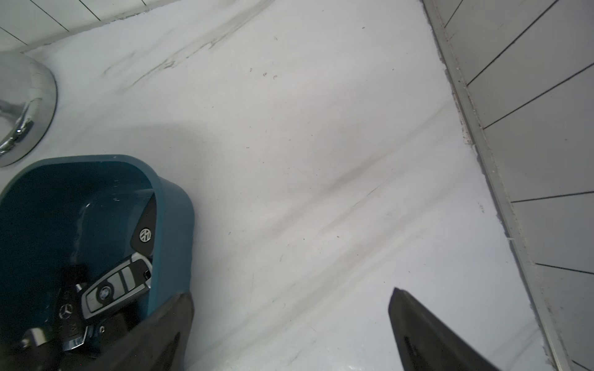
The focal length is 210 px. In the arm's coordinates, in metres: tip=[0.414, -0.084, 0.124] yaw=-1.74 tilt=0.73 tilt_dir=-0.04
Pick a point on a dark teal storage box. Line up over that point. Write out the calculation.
Dark teal storage box: pixel (73, 204)
Where the gripper would land: (301, 272)
Offset right in the picture ≈ -0.252 m
Offset up in the picture ≈ 0.060 m
Picture right, in the arm's axes = (cos(yaw), sin(yaw)) = (cos(-1.74), sin(-1.74)) = (-0.168, -0.986)
Picture up, in the arm's axes = (-sin(yaw), cos(yaw)) = (0.986, -0.168)
Move = offset right × picture right + offset up × picture up = -0.252 × (-0.168, -0.986) + 0.060 × (0.986, -0.168) = (0.101, 0.238) m
New position = tip + move = (0.414, -0.084) + (0.101, 0.238) = (0.515, 0.154) m
Distance to move = √(0.101² + 0.238²) = 0.259 m
Lined up already (within 0.02 m)? 0.259 ≥ 0.02, so no
